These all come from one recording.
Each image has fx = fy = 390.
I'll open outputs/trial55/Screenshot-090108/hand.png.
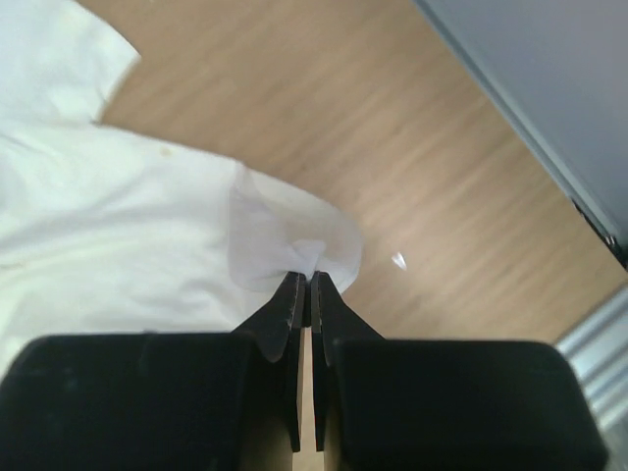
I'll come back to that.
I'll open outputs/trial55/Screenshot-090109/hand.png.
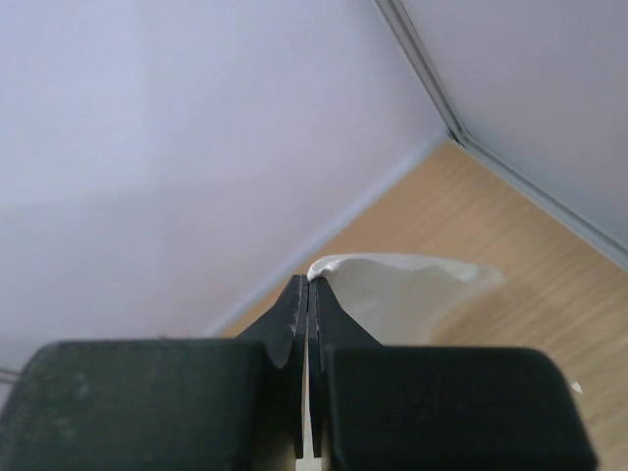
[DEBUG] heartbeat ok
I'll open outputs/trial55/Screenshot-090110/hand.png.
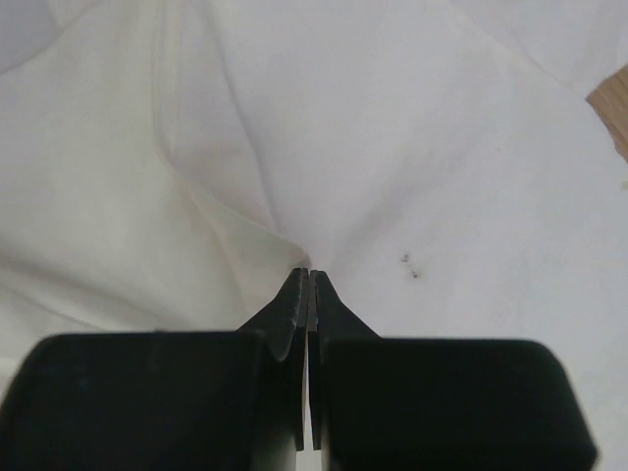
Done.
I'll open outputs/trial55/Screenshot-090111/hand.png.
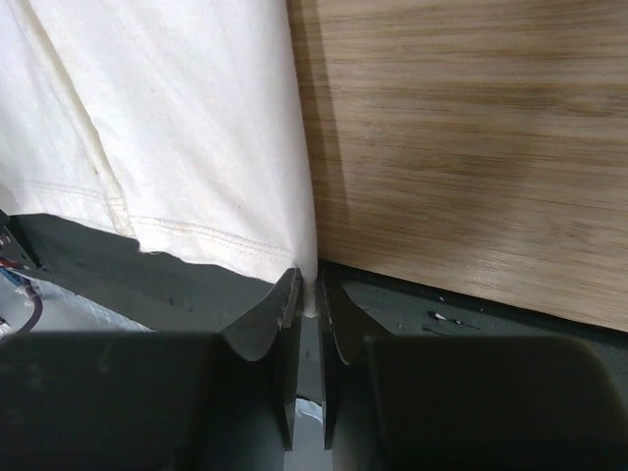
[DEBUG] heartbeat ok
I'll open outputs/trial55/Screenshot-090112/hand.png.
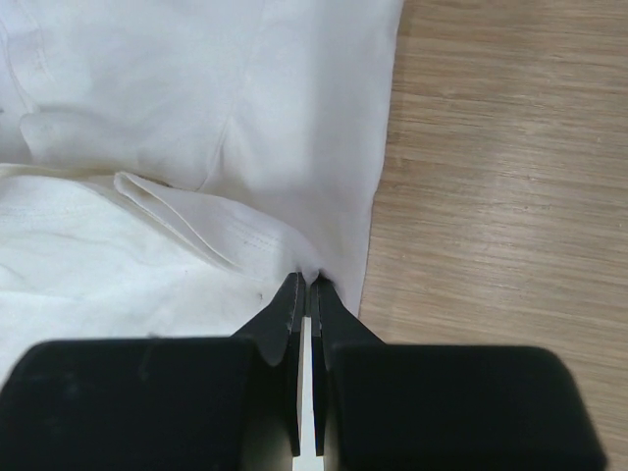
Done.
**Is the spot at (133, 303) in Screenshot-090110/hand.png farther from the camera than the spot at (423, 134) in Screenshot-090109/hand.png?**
No

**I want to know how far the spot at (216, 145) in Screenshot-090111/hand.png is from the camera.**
0.138 m

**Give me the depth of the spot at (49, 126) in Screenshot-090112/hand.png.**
0.192 m

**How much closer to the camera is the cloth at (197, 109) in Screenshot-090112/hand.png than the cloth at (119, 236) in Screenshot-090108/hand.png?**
0.155 m

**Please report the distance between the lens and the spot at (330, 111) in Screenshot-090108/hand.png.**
0.346 m

